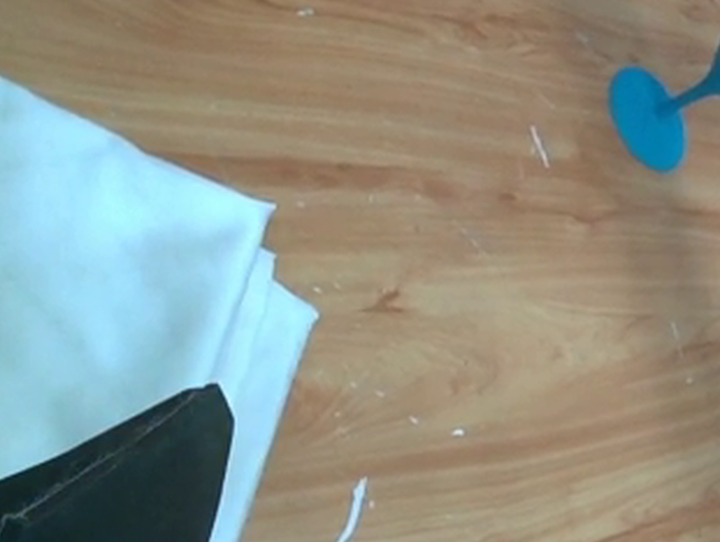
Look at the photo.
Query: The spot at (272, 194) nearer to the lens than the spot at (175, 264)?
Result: no
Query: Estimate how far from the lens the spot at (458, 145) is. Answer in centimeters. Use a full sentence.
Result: The spot at (458, 145) sits 49.0 cm from the camera.
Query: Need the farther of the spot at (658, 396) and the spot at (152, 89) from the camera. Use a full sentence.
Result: When the spot at (658, 396) and the spot at (152, 89) are compared by camera distance, the farther is the spot at (658, 396).
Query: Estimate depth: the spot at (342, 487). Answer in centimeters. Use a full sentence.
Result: Relative to the camera, the spot at (342, 487) sits at a depth of 39.0 cm.
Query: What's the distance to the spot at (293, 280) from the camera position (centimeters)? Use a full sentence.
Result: The camera is separated from the spot at (293, 280) by 40.9 cm.
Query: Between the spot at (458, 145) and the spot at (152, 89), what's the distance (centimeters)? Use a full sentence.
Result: The spot at (458, 145) and the spot at (152, 89) sit about 16.6 cm from each other.
